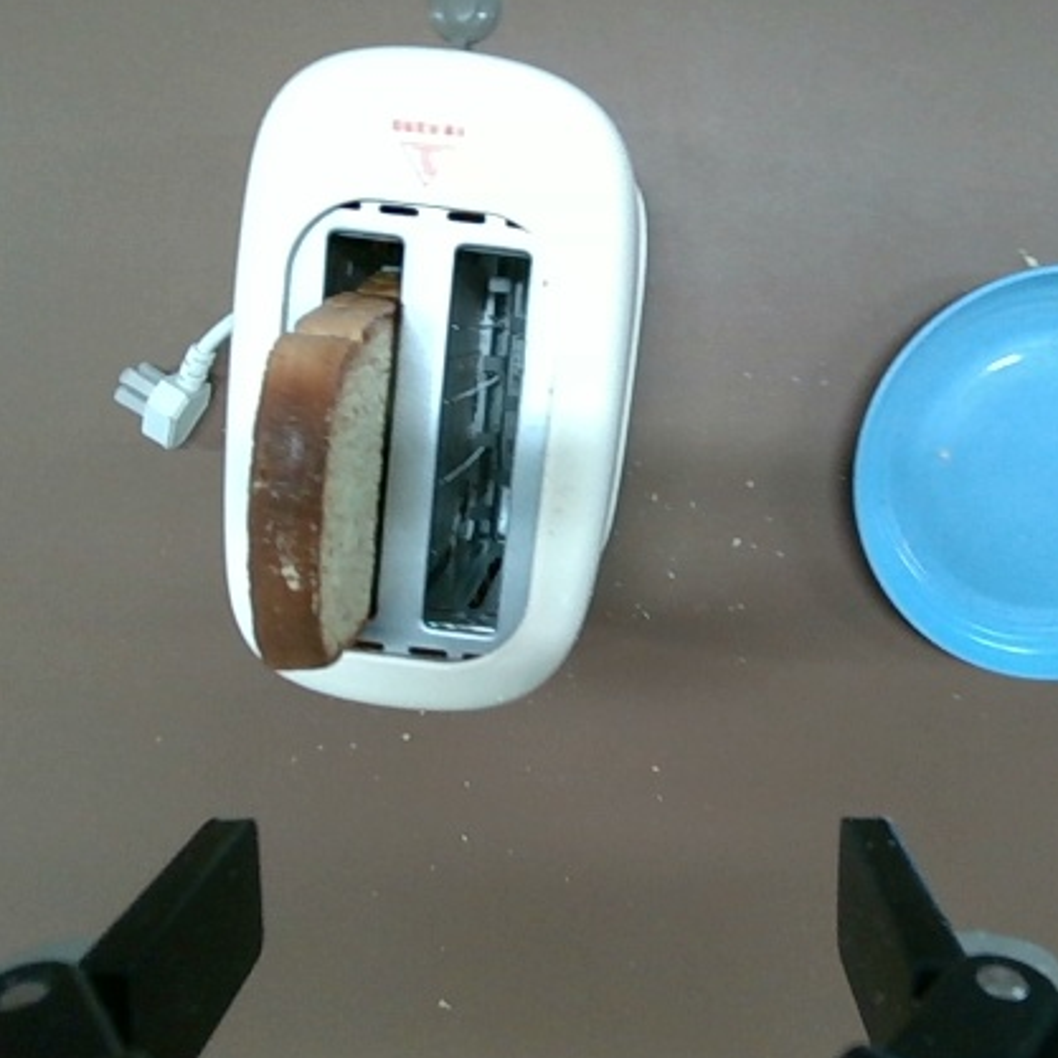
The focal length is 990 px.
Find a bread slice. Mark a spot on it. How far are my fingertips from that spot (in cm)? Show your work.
Where the fingertips would meet: at (554, 839), depth ≈ 16.4 cm
Bread slice: at (328, 381), depth ≈ 25.5 cm
Forward = object depth - fingertip depth = 25.5 - 16.4 = 9.1 cm
Right of the fingertips ≈ -6.4 cm
Down from the fingertips ≈ -8.5 cm
Distance = √(forward² + right² + down²) = √(9.1² + (-6.4)² + (-8.5)²) = 14.0 cm
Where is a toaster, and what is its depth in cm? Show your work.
Location: (463, 176)
Edge pixels: (392, 703), (465, 50)
Size in the image = √((465 - 392)² + (703 - 50)²) = 657 px
Physical size ≈ 21.7 cm
Distance from the camera = focal length × physical size / size in the image = 990 × 21.7 / 657 = 32.7 cm
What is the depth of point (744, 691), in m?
0.505
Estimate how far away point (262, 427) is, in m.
0.249
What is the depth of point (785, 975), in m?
0.531
